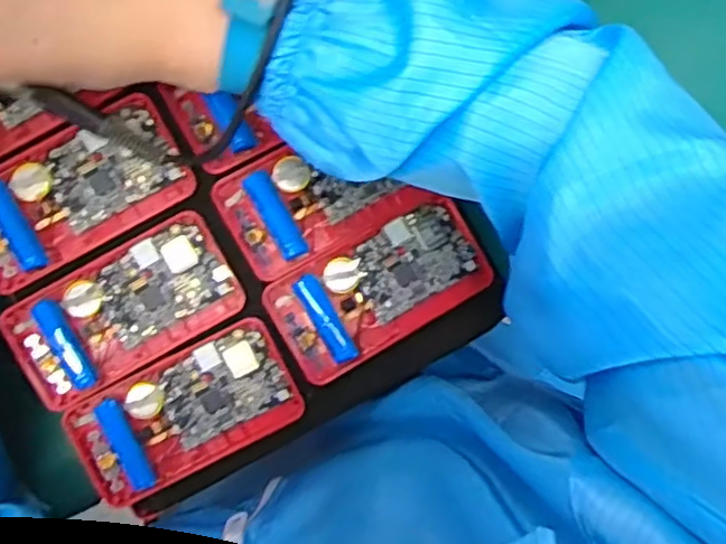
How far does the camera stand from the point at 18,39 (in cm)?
30.9

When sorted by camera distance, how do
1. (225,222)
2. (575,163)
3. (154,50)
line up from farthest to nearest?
(225,222), (154,50), (575,163)

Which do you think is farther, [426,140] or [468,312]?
[468,312]

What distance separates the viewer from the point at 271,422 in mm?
403

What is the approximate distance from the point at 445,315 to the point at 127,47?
0.714 feet

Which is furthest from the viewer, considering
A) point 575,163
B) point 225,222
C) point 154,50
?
point 225,222

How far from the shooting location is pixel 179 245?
0.400 metres

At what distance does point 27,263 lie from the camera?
15.44 inches

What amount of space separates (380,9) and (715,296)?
0.170 meters

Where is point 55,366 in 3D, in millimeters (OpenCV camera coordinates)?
(-169, 52, 403)

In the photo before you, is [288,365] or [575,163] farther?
[288,365]

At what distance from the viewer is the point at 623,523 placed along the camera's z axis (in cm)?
22.5

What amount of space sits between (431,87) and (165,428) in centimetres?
23.6

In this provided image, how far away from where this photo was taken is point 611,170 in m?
0.277

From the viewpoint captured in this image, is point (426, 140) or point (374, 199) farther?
point (374, 199)

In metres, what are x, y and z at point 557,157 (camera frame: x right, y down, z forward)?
(0.076, -0.045, 0.285)

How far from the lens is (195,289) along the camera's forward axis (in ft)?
1.320

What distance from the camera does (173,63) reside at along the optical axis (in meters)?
0.319

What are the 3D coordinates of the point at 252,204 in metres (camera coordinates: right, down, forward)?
(-0.061, -0.037, 0.403)

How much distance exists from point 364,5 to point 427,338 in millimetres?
192

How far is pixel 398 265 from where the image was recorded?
0.414 m

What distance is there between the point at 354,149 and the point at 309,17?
5.8 cm
